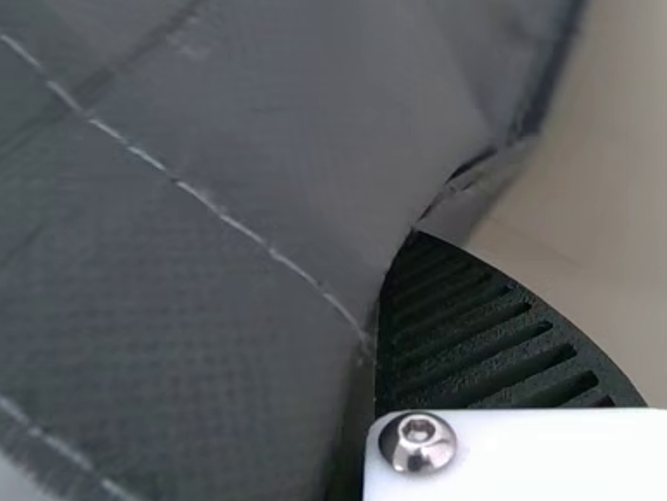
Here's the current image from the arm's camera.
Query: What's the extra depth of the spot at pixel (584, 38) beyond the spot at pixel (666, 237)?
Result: 59 millimetres
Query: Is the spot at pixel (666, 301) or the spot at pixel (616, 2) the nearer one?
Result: The spot at pixel (666, 301)
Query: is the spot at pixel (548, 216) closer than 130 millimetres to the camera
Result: No
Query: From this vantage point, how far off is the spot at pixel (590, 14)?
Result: 296 millimetres
